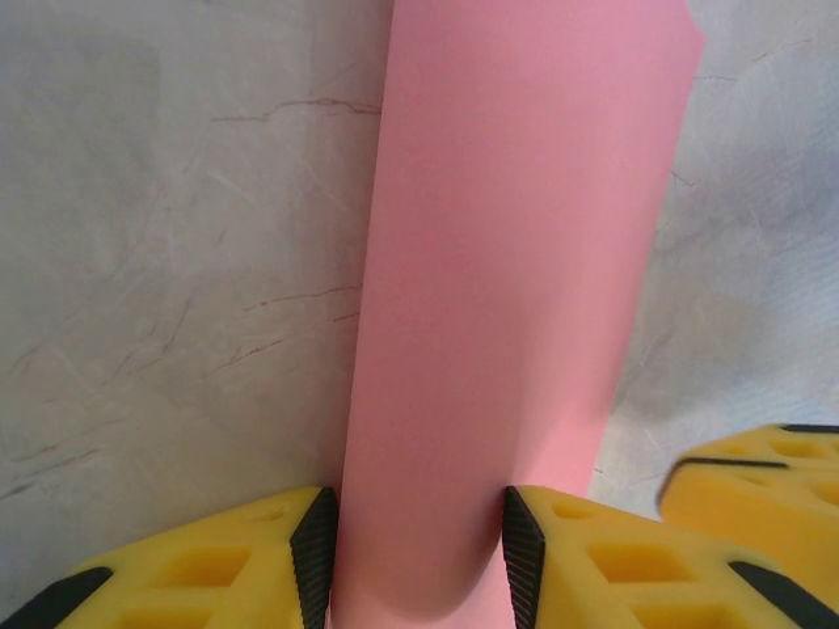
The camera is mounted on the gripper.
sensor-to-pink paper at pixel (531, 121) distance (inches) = 3
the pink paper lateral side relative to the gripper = right
